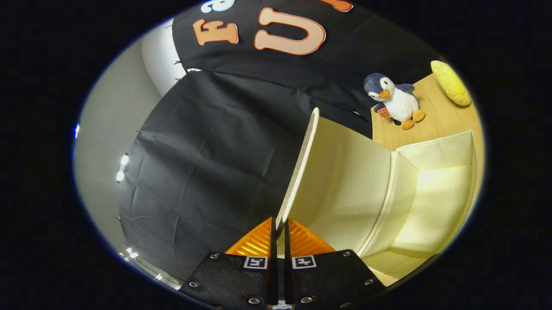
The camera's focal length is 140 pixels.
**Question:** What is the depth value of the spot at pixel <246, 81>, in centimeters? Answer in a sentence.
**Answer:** The z-distance from the camera to the spot at pixel <246, 81> is 75.7 cm.

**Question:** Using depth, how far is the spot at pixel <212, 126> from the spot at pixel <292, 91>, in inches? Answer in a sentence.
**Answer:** The distance of the spot at pixel <212, 126> from the spot at pixel <292, 91> is about 21.0 in.

